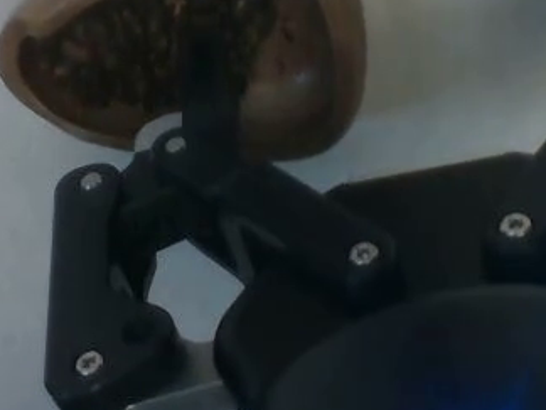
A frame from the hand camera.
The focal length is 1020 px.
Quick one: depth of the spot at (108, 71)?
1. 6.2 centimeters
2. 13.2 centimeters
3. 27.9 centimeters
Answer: 3
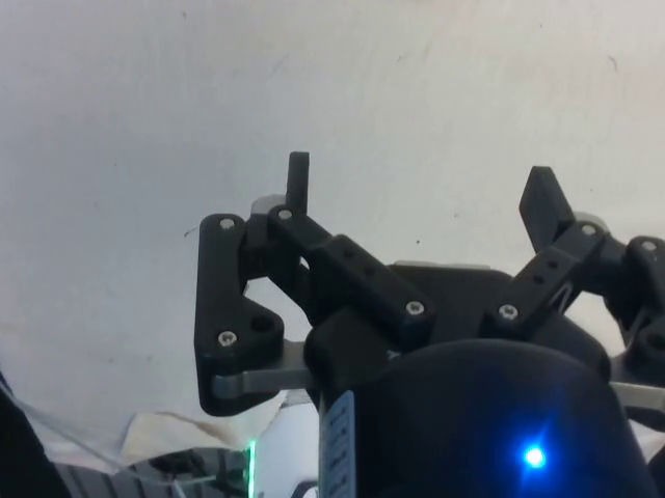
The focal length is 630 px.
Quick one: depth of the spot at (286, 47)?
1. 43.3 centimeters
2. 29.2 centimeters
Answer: 1
